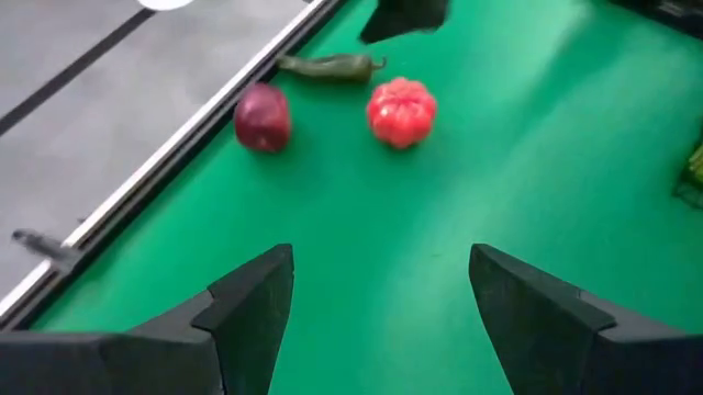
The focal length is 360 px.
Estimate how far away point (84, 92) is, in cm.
151.0
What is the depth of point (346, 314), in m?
0.37
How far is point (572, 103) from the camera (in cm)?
47.5
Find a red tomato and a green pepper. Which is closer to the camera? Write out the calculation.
Red tomato: at (401, 109), depth ≈ 39.9 cm
Green pepper: at (343, 67), depth ≈ 44.9 cm
Compare the depths: 39.9 < 44.9
Answer: red tomato
